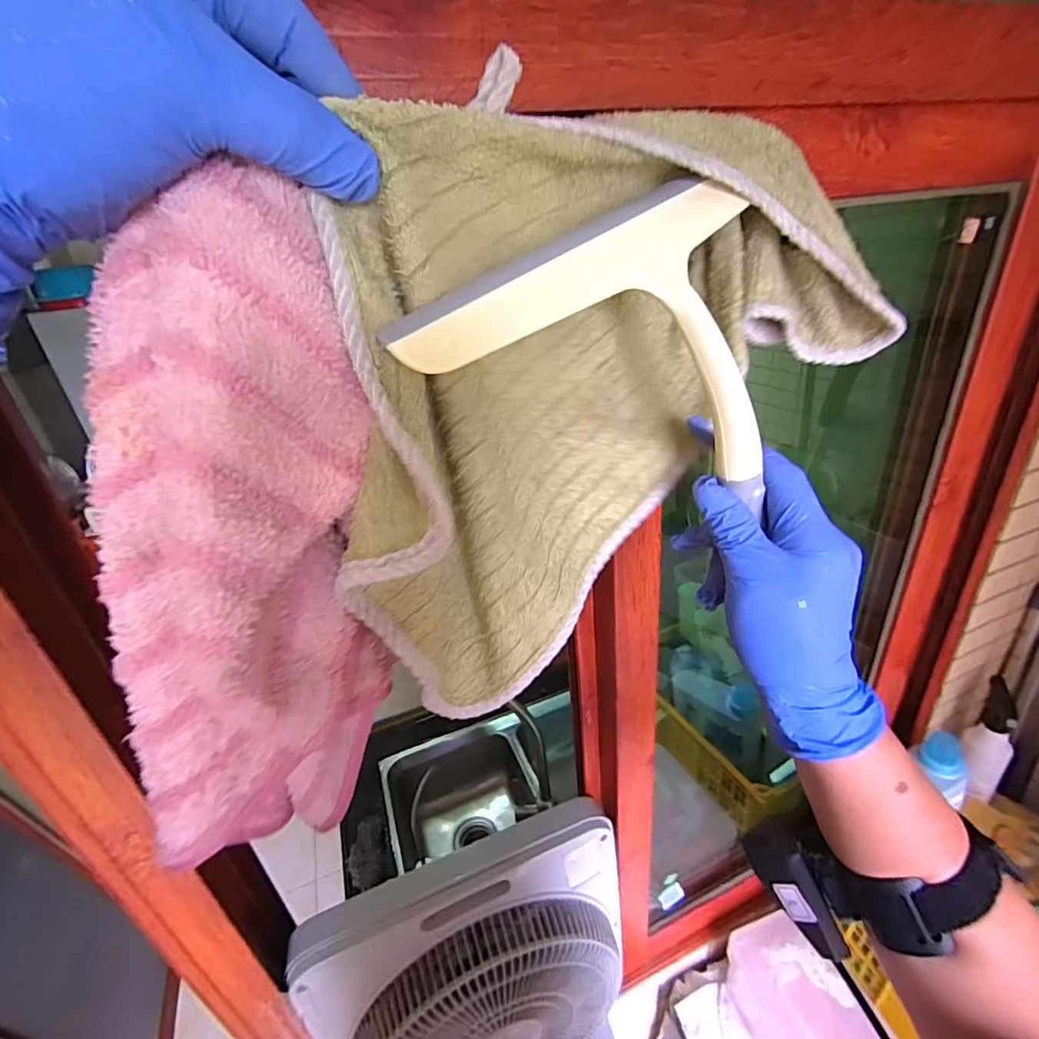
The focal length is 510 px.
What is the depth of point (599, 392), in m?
0.210
